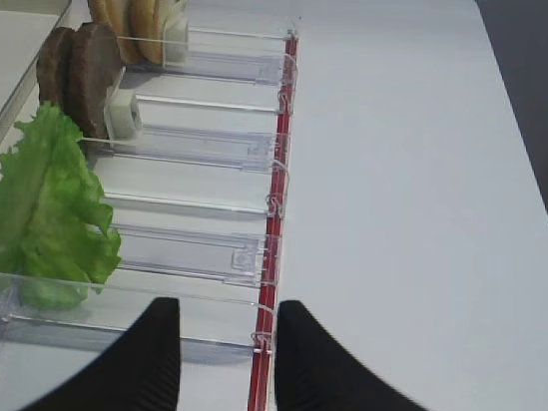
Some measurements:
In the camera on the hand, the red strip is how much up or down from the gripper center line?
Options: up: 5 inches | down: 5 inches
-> down: 5 inches
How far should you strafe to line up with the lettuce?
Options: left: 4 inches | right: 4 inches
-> left: 4 inches
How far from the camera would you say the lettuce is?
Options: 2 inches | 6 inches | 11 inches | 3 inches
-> 11 inches
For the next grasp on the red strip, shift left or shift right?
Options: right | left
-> right
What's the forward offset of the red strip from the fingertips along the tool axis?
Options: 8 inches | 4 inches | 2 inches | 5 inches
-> 5 inches
